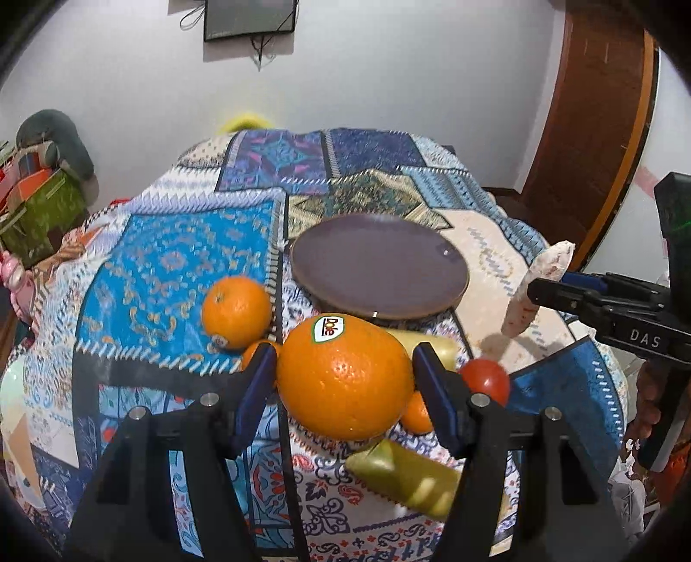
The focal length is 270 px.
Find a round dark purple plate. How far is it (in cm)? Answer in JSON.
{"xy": [370, 266], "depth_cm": 29.2}
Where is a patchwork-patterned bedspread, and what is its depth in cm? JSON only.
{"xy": [123, 340], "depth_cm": 17.7}
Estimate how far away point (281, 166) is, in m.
0.452
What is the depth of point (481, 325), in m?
0.245
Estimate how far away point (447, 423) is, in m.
0.069
